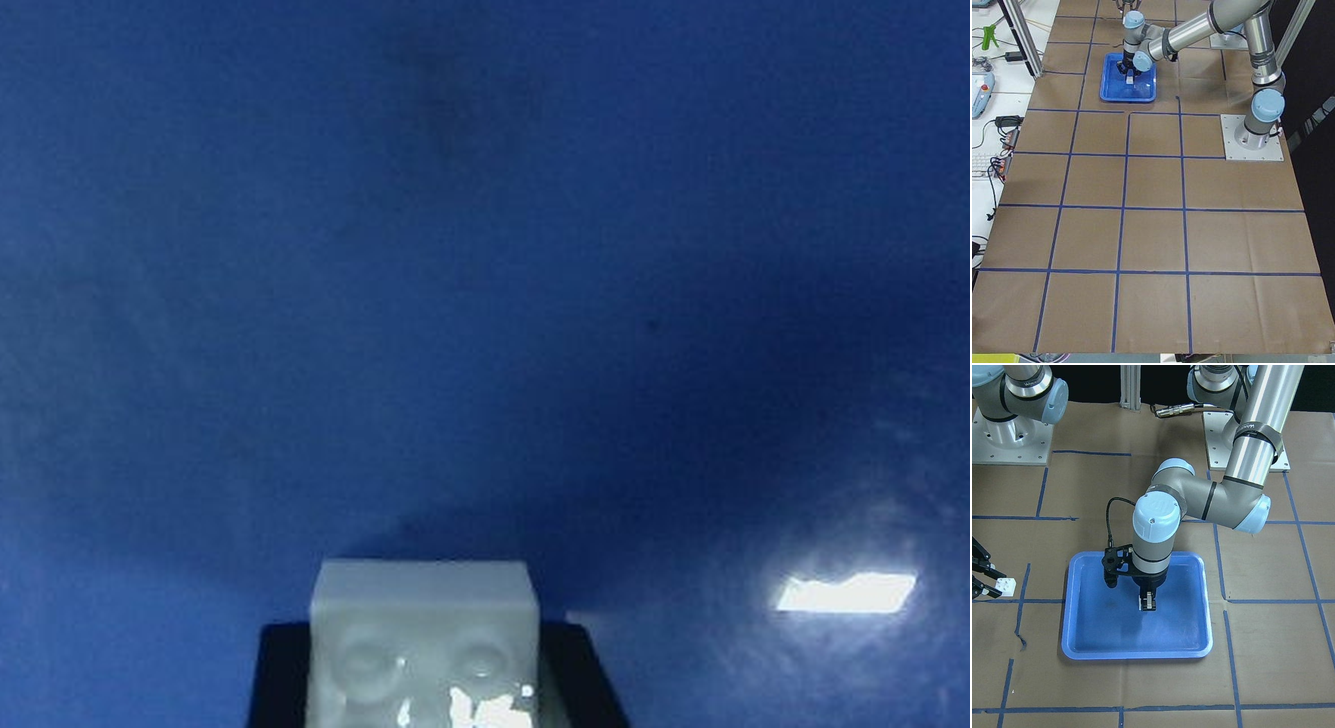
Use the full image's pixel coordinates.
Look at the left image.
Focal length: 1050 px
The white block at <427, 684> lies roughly 1.7 centimetres from the fingertips.
